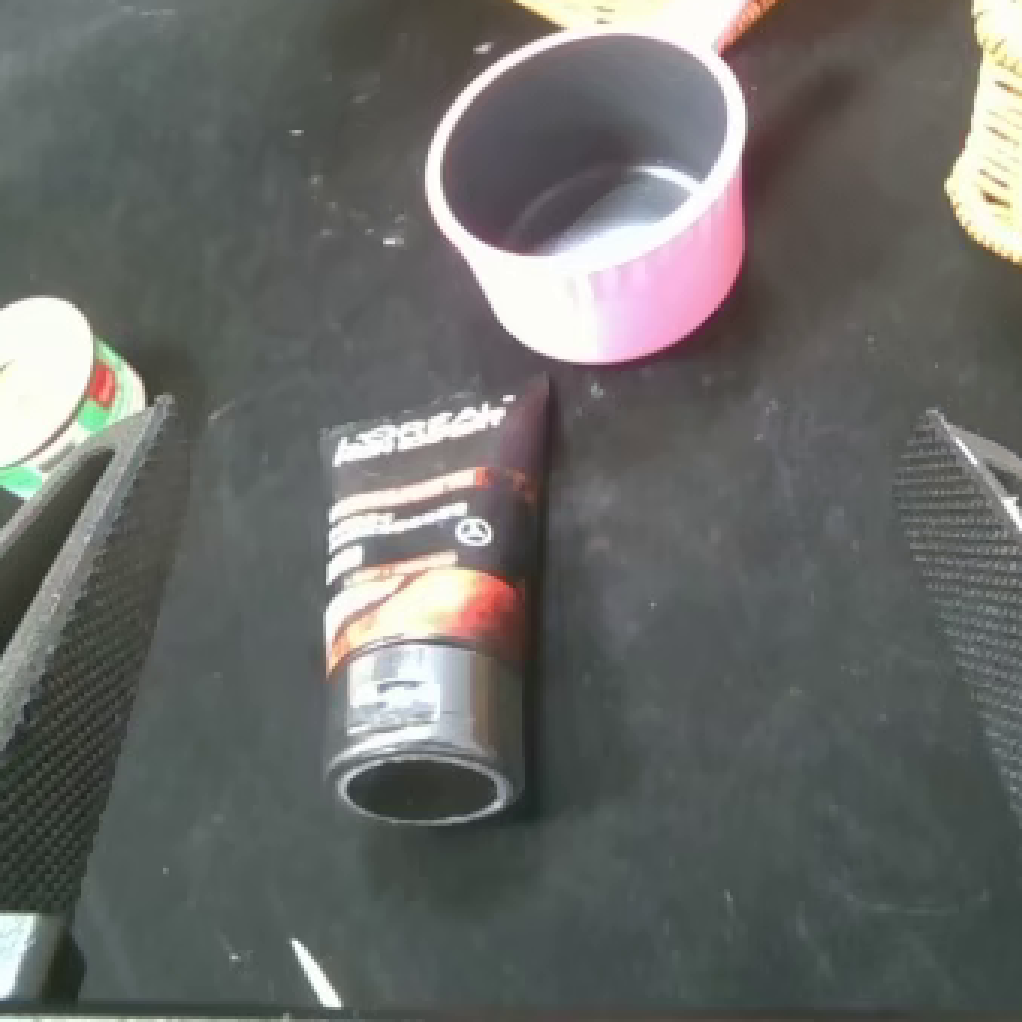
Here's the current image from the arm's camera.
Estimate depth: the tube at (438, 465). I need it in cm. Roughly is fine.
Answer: Approximately 28 cm.
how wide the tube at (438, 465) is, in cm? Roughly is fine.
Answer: roughly 5 cm
